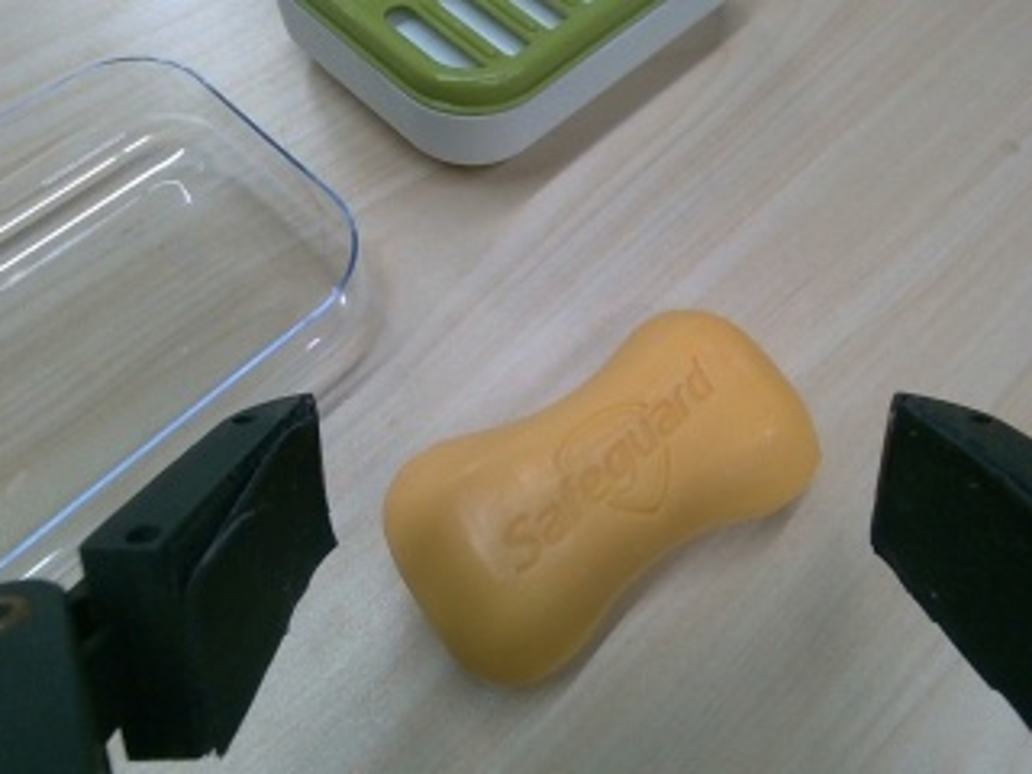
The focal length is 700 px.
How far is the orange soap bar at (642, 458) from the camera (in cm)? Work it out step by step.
True size ≈ 8.8 cm
Edge pixels: (423, 604), (775, 370)
Size in pixels = √((775 − 423)² + (604 − 370)²) = 423 px
Depth = focal length × true size ÷ size in pixels = 700 × 8.8 ÷ 423 = 14.6 cm
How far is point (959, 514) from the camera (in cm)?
8.1
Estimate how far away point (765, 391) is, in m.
0.147
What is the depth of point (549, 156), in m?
0.203
